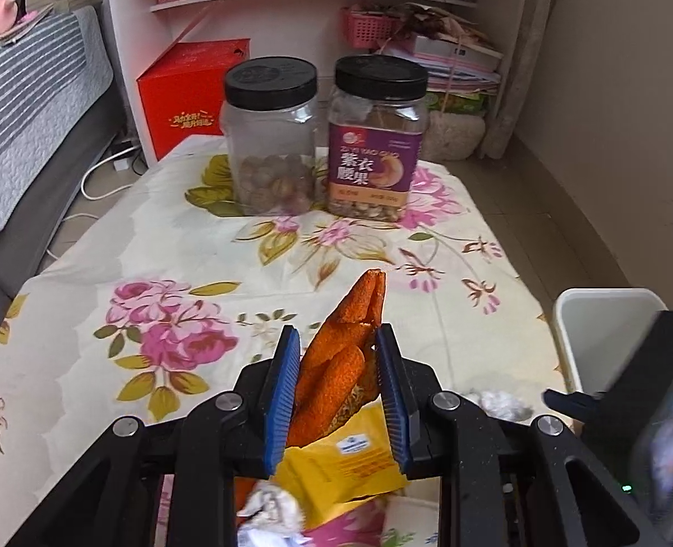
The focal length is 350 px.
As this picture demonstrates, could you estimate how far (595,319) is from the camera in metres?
0.37

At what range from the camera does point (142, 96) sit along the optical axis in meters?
0.69

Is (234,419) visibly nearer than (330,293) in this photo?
Yes

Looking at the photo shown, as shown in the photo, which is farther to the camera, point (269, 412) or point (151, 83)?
point (151, 83)

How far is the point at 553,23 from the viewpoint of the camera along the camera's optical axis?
2.012 ft

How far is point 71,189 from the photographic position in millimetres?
718

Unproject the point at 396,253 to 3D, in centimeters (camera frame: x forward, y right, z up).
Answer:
(35.5, 6.2, 2.1)

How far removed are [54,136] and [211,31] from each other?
0.62 m

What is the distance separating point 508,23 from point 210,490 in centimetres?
103.1

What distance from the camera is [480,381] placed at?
27.1 centimetres

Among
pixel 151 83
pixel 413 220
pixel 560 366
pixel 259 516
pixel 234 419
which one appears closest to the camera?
pixel 234 419

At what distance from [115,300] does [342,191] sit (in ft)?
0.89

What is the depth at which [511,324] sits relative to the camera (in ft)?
1.01

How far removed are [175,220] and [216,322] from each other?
15.7 cm

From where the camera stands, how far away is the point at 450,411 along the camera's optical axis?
0.07 meters

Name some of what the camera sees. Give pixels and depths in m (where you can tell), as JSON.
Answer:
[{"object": "white trash bin", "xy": [602, 324], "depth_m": 0.377}, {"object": "cream floral tablecloth", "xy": [210, 251], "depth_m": 0.354}, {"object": "clear jar", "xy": [271, 139]}, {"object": "yellow snack packet", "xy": [344, 464], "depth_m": 0.203}, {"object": "purple-labelled nut jar", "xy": [378, 145], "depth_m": 0.313}]

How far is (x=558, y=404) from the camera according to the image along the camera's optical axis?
0.642 feet

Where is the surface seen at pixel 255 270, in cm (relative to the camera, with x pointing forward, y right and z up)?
(34.0, -8.1, 0.3)
